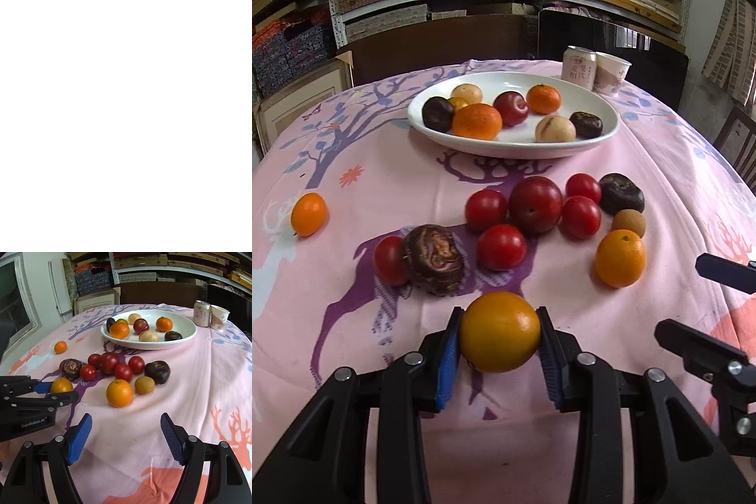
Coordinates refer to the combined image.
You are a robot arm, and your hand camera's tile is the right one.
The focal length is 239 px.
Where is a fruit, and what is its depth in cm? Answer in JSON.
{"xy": [499, 332], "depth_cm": 9.3}
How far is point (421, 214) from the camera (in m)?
0.182
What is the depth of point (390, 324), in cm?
13.6
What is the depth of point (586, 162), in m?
0.222
